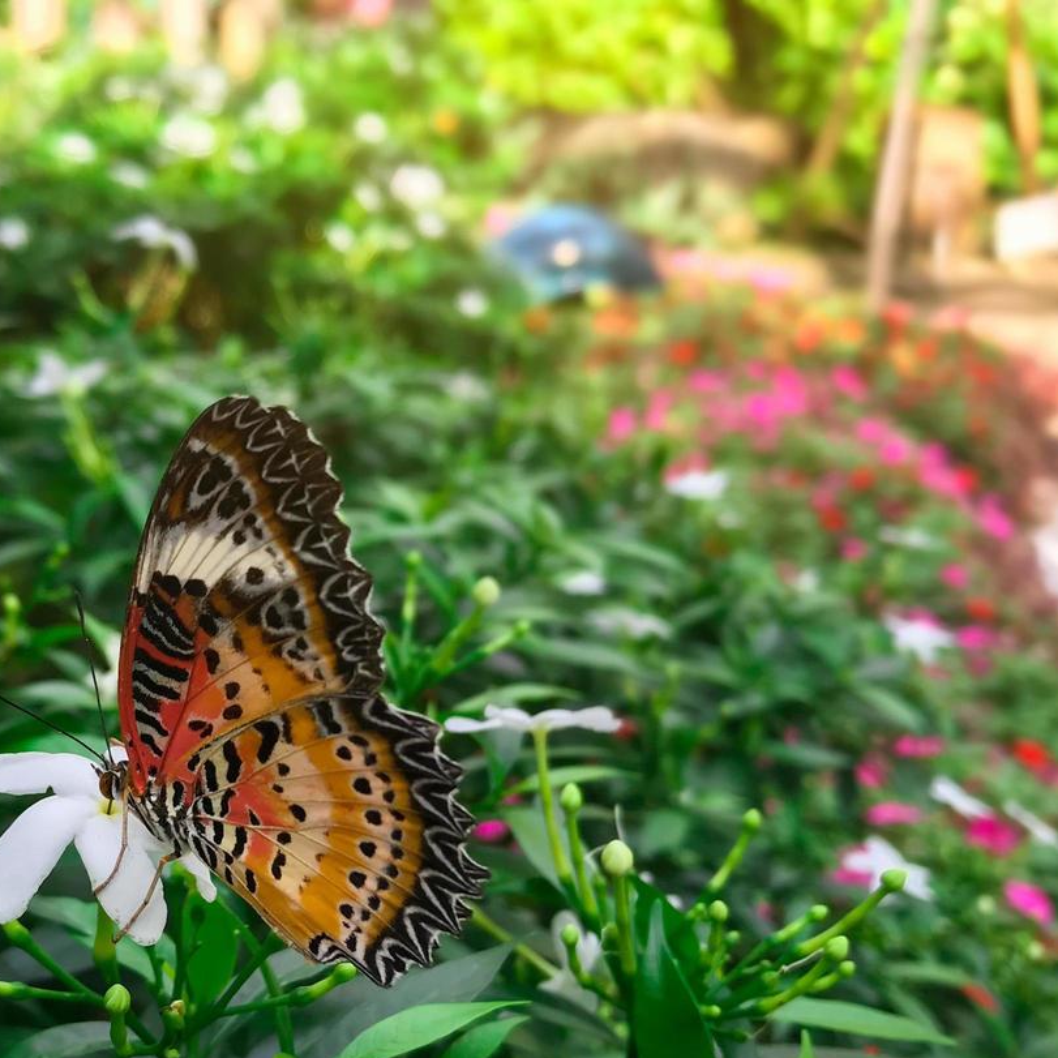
| true distance the butterfly at (281, 707) to the white flower at (81, 826) (cm) | 2.9 |
| the butterfly at (281, 707) length (cm) | 7.0 |
| depth reading for the white flower at (81, 826) (cm) | 20.7 |
| measured depth of the butterfly at (281, 707) (cm) | 22.1 |
